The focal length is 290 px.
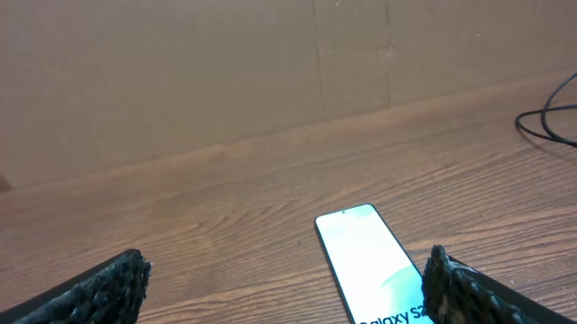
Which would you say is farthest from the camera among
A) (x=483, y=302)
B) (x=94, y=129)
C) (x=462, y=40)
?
(x=462, y=40)

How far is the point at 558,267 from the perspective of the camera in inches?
10.16

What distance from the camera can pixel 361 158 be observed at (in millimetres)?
473

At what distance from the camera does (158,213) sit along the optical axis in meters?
0.435

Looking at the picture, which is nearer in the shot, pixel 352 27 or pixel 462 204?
pixel 462 204

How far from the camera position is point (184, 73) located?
0.550m

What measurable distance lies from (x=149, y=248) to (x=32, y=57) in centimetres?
41.5

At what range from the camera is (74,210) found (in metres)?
0.486

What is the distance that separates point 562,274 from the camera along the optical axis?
25.2 centimetres

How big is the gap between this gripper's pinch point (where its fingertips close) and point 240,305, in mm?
217

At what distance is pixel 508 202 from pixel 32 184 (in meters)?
0.825

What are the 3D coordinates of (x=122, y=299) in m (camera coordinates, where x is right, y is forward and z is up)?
(-0.048, 0.083, -0.039)

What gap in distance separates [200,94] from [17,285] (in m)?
0.391

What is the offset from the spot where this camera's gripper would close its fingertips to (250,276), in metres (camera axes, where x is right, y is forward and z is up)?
(-0.040, 0.212, -0.087)

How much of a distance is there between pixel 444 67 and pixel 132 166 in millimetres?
688

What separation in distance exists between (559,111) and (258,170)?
526 mm

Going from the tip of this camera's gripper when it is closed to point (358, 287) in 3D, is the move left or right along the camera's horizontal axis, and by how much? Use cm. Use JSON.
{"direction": "right", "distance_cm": 6.4}

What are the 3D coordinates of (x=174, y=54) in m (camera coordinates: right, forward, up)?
(-0.210, 0.533, 0.198)

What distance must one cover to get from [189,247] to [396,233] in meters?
0.245

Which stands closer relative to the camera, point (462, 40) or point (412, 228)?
point (412, 228)

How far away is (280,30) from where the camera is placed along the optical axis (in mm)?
544

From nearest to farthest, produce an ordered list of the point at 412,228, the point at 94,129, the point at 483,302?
the point at 483,302 → the point at 412,228 → the point at 94,129

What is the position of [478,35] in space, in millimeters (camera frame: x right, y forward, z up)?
(395, 606, 266)

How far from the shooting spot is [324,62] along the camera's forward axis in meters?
0.583

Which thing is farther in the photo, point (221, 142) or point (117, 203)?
point (221, 142)

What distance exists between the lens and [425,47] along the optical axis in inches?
23.60

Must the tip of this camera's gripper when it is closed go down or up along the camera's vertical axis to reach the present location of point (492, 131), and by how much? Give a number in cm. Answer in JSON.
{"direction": "up", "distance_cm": 8.4}
